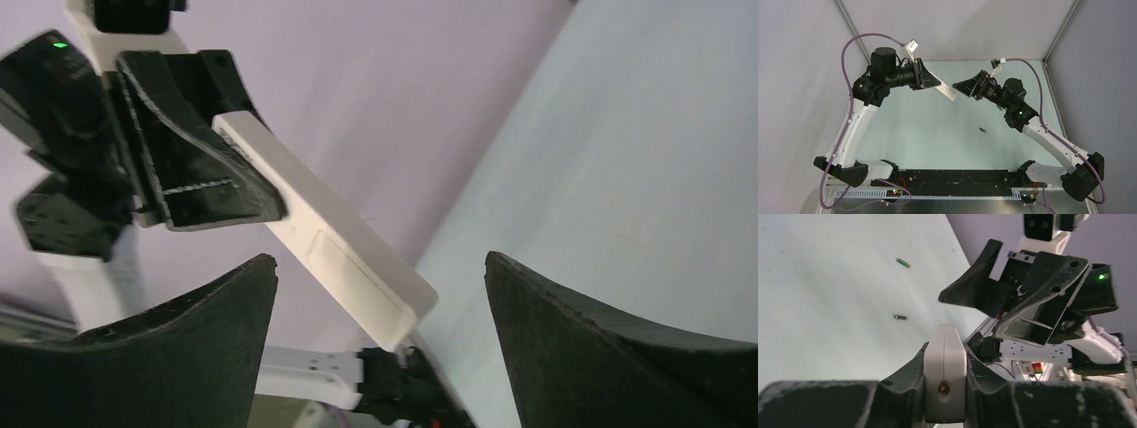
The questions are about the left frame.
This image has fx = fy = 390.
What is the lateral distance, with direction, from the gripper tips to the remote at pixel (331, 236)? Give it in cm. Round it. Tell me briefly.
2 cm left, more or less.
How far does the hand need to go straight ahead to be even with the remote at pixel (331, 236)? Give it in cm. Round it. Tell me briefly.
Approximately 2 cm.
